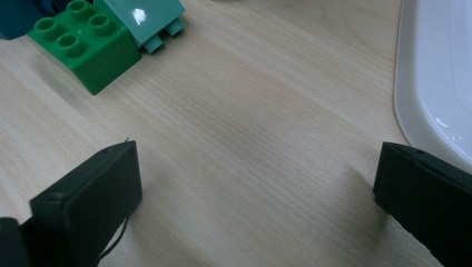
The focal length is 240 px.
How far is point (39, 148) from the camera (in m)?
0.106
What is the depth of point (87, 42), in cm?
10.7
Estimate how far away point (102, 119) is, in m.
0.112
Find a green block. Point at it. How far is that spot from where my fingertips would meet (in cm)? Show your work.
Where the fingertips would meet: pixel (254, 147), depth ≈ 11.2 cm
Green block: pixel (87, 40), depth ≈ 10.8 cm
Forward = object depth - fingertip depth = 10.8 - 11.2 = -0.4 cm
Right of the fingertips ≈ -7.5 cm
Down from the fingertips ≈ -4.8 cm
Straight-line distance = √(forward² + right² + down²) = √((-0.4)² + (-7.5)² + (-4.8)²) = 8.9 cm
